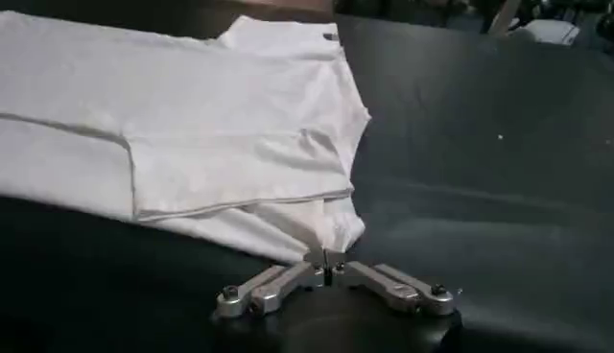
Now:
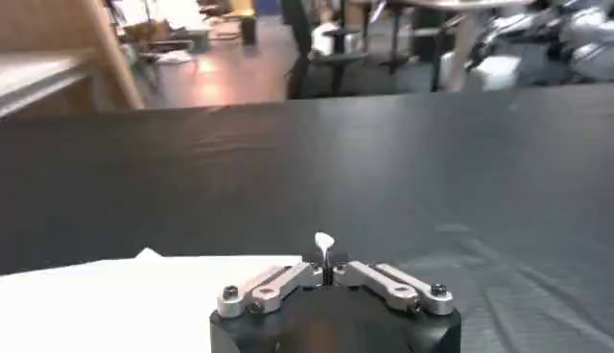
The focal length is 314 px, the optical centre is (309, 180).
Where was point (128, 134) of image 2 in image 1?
[215, 16]
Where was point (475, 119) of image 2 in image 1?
[462, 51]
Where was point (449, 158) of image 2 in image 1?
[428, 69]
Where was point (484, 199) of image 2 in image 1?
[436, 91]
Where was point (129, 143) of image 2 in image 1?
[216, 22]
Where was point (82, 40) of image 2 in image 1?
out of view
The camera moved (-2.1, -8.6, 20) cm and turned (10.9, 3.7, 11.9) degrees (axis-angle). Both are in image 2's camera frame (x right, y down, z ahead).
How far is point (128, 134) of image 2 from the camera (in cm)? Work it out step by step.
Match in image 1: (215, 16)
Lens distortion: small
Without the rotation = (215, 16) rotated by (-10.9, -3.7, -11.9) degrees = (175, 106)
Disparity in x = 175 − 128 = 47 px
Pixels from centre = 175 − 309 = -134 px
Depth = (focal length × move right − pixels from centre × move ahead) ÷ disparity = (314 × (-2.1) − (-134) × 20) ÷ 47 = (-659.4 − (-2680)) ÷ 47 = 2020.6 ÷ 47 = 43.0 cm
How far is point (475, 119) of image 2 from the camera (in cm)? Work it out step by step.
Match in image 1: (462, 51)
Lens distortion: small
Without the rotation = (462, 51) rotated by (-10.9, -3.7, -11.9) degrees = (408, 95)
Disparity in x = 408 − 475 = -67 px
Pixels from centre = 408 − 309 = 99 px
Depth = (focal length × move right − pixels from centre × move ahead) ÷ disparity = (314 × (-2.1) − 99 × 20) ÷ (-67) = (-659.4 − 1980) ÷ (-67) = -2639.4 ÷ (-67) = 39.4 cm
